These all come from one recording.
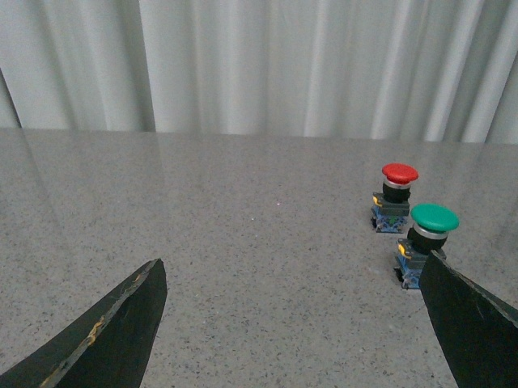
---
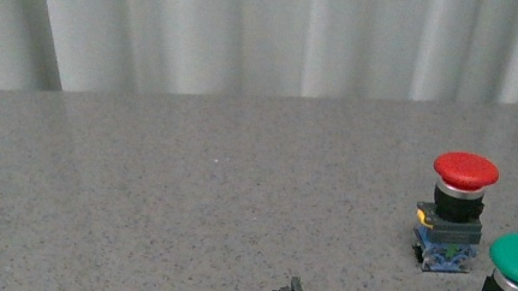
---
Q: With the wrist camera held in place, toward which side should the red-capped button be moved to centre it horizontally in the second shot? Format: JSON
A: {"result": "left"}
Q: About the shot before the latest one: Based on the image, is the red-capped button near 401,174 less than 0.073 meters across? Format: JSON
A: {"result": true}
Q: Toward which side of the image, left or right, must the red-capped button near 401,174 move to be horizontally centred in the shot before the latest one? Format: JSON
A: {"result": "left"}
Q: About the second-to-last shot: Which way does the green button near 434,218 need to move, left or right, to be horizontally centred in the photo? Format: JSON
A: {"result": "left"}
